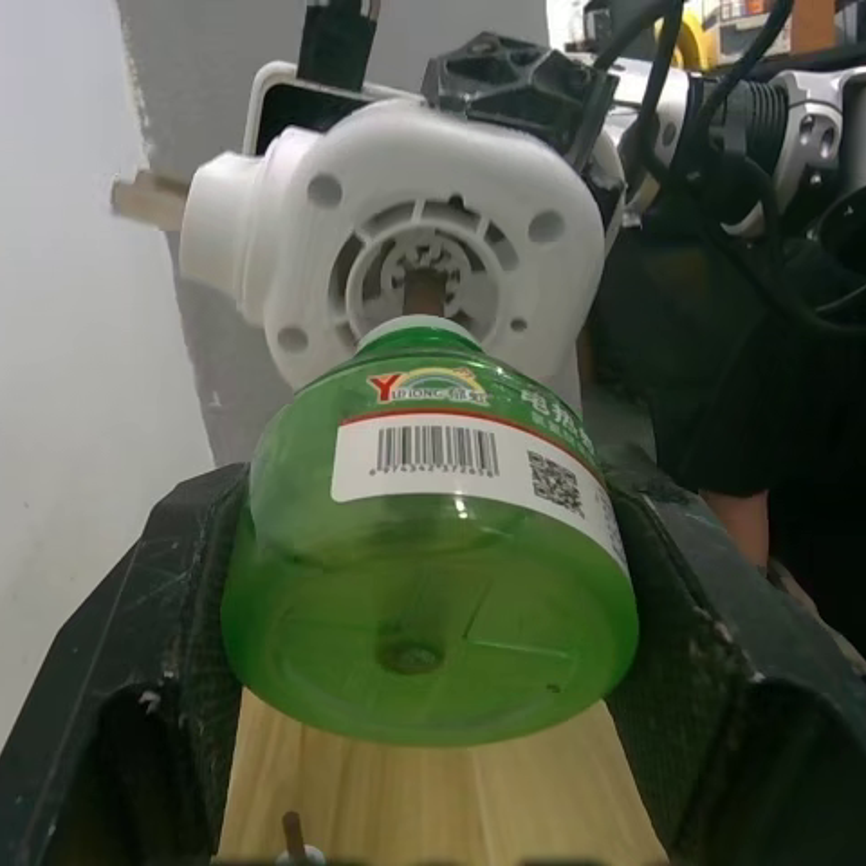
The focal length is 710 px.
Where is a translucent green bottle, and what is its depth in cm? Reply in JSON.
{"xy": [430, 590], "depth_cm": 6.6}
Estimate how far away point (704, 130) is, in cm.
26.9
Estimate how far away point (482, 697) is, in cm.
7.8
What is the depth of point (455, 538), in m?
0.062
